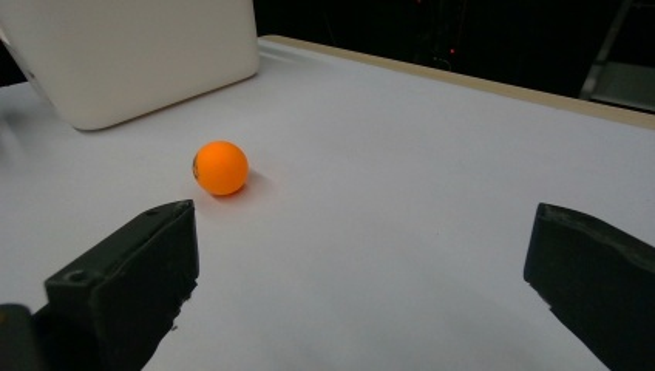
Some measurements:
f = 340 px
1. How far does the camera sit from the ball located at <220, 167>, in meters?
0.235 meters
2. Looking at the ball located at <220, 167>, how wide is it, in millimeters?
39 millimeters
